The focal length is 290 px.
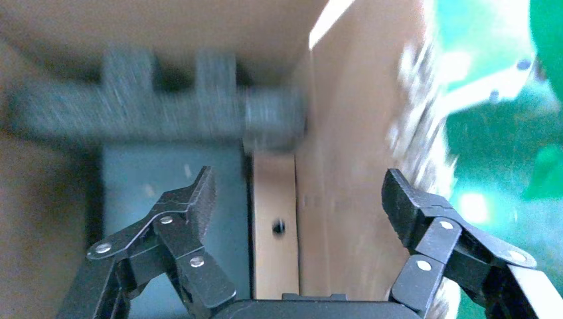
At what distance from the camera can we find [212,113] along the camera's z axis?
272 millimetres

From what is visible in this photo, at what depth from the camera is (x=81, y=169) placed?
1.106ft

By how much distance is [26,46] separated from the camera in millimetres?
251

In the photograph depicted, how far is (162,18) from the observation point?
0.776 feet

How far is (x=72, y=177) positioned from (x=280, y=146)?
9.27 inches

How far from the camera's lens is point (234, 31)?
0.256 metres

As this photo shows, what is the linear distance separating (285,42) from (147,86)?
0.440 feet

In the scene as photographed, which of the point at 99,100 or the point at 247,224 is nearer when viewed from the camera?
the point at 99,100

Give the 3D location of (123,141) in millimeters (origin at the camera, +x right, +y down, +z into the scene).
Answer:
(-160, -21, 287)

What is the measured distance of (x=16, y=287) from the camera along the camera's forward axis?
0.241 meters

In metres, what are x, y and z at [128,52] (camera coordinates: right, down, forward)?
(-0.142, -0.101, 0.263)

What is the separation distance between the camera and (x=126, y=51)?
0.263m

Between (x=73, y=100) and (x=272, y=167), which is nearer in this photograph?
(x=73, y=100)

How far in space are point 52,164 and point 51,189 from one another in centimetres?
2.5

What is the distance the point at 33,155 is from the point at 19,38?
0.100m

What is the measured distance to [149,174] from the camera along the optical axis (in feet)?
1.087
